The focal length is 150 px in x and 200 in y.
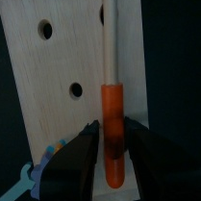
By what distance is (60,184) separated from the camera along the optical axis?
70 millimetres

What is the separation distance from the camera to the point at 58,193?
0.070m

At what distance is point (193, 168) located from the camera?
0.231 ft

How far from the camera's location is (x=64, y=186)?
70mm

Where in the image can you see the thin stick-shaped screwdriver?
(111, 130)

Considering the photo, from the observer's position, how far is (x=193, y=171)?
2.76 inches
